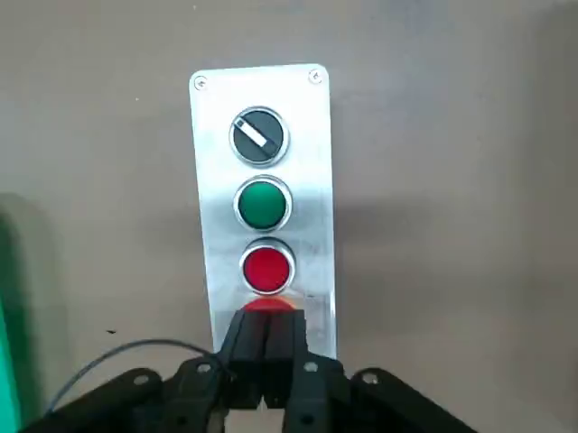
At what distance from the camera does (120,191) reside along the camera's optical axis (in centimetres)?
25.5

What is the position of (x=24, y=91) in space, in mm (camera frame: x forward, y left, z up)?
(246, 189, 91)

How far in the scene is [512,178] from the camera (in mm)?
241

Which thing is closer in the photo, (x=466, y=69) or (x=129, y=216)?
(x=466, y=69)

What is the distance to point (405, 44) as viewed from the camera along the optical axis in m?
0.23

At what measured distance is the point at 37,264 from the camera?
0.879 ft

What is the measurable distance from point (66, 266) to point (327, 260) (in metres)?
0.21

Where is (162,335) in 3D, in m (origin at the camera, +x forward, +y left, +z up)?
(0.273, 0.102, -0.090)

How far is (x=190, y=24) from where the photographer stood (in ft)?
0.77

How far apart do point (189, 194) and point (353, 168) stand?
11.9 centimetres

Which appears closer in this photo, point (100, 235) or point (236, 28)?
point (236, 28)

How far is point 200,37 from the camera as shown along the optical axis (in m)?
0.23

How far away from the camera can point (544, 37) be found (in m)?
0.23

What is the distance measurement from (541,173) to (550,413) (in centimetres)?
18.7

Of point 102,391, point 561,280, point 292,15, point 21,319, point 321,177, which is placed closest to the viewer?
point 102,391

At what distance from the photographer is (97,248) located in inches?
10.36

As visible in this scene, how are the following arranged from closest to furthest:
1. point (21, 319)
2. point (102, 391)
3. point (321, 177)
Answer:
point (102, 391) < point (321, 177) < point (21, 319)

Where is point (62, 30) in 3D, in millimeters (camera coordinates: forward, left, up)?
(237, 157, 131)

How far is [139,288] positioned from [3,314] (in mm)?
100

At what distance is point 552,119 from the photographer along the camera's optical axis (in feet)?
0.77

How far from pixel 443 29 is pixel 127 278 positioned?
285 mm

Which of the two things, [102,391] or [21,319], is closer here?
[102,391]

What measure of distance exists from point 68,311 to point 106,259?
0.06 meters
